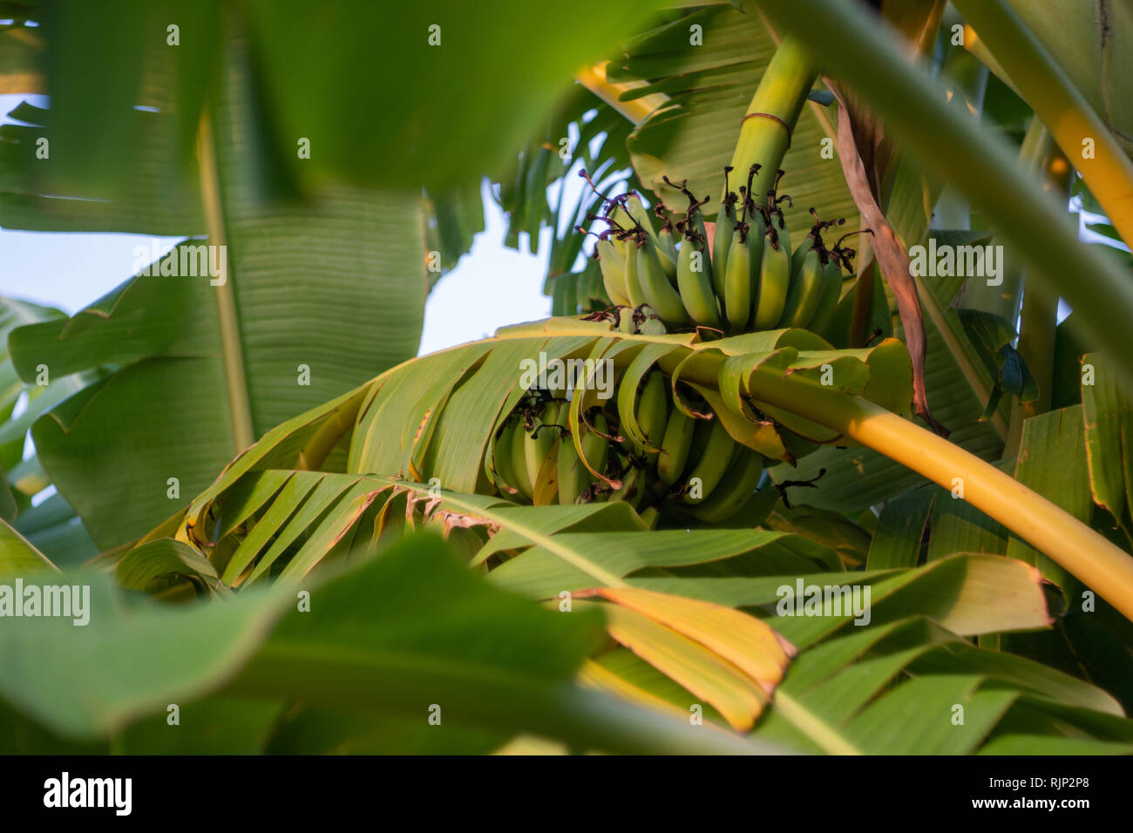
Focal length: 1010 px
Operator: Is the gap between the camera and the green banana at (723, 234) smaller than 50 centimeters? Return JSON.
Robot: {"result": false}
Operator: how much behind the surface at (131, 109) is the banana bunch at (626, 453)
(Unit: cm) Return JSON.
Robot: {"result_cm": 53.5}
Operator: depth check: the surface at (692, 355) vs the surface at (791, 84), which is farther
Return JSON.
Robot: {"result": "surface at (791, 84)"}
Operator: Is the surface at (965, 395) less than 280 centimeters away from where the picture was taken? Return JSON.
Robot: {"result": true}
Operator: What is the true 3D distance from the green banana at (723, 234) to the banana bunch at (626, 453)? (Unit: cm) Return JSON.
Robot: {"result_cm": 25.3}
